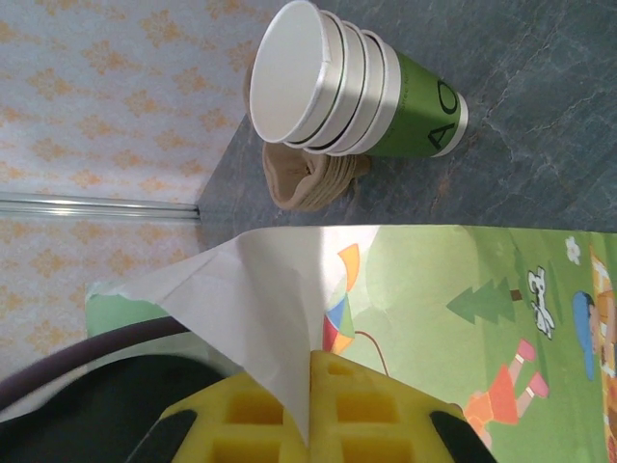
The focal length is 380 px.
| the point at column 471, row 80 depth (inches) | 12.1 |
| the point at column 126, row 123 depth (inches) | 25.4 |
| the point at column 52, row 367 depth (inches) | 3.8 |
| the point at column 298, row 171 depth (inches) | 16.5 |
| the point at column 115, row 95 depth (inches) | 23.3 |
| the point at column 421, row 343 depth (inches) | 5.1 |
